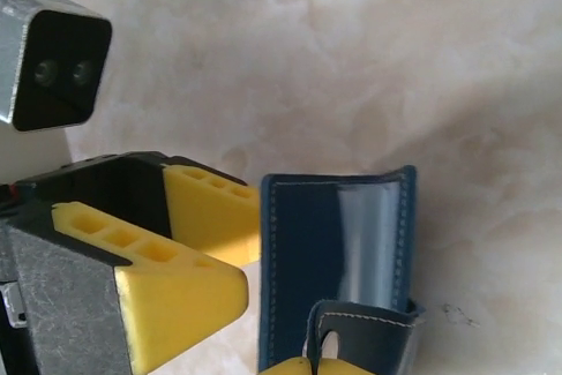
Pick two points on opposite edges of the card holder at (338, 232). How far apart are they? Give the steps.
True span ≈ 4.7 cm
Edge pixels: (261, 270), (410, 273)
Span in pixels = √((410 − 261)² + (273 − 270)²) = 149 px
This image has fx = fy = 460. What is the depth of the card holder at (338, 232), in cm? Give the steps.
Distance from the camera = focal length × true span ÷ span in pixels = 460 × 4.7 ÷ 149 = 14.5 cm
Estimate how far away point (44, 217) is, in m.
0.135
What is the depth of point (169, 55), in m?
0.323
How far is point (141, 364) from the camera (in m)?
0.130
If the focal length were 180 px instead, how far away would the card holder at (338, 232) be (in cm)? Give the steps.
Distance from the camera = focal length × true span ÷ span in pixels = 180 × 4.7 ÷ 149 = 5.7 cm
